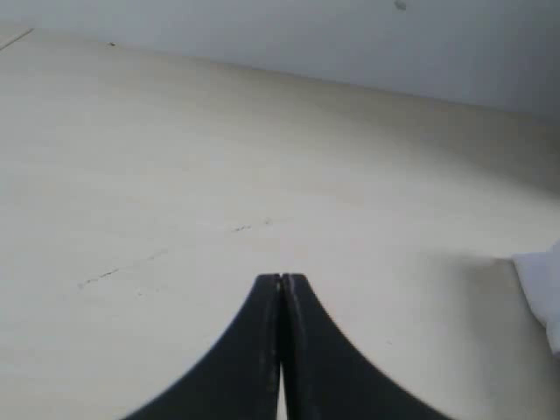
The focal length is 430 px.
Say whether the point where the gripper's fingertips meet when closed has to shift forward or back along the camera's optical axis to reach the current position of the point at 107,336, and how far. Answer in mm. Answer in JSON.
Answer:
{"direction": "forward", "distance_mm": 160}

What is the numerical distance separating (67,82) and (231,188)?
276 mm

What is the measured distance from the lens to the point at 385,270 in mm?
364

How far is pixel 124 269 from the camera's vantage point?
12.77 inches

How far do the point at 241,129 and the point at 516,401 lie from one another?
0.370 metres

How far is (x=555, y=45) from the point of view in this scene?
1.987 ft

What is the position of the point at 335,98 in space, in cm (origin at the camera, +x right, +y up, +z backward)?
(8.2, 13.3, -62.3)

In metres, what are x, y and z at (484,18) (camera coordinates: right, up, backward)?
(0.280, 0.233, -0.591)

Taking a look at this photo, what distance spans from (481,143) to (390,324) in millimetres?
359

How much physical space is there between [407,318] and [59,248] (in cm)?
26.9

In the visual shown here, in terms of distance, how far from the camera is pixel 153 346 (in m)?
0.278

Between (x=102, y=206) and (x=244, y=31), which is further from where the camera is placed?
(x=244, y=31)

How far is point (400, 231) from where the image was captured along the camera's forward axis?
40.7 cm

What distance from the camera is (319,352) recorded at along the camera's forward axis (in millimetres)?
78

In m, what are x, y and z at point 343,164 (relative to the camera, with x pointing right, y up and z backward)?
(0.074, 0.030, -0.487)

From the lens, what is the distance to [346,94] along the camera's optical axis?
0.639 m

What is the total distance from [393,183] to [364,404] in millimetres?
427

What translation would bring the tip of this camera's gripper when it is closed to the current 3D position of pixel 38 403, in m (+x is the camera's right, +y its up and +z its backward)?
(-0.135, -0.087, -0.122)

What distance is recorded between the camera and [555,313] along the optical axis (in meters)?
0.330

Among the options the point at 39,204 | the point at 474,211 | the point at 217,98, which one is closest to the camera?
the point at 39,204

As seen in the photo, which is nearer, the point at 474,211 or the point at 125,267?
the point at 125,267

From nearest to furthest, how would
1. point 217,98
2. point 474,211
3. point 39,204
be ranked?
point 39,204 → point 474,211 → point 217,98

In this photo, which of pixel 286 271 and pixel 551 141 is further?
pixel 551 141

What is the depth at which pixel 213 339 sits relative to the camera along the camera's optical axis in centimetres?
28.9

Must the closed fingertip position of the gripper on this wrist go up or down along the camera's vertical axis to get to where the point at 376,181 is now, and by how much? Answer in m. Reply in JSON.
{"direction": "up", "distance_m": 0.042}

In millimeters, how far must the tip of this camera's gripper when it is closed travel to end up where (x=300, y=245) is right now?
254

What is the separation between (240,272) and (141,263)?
0.248 feet
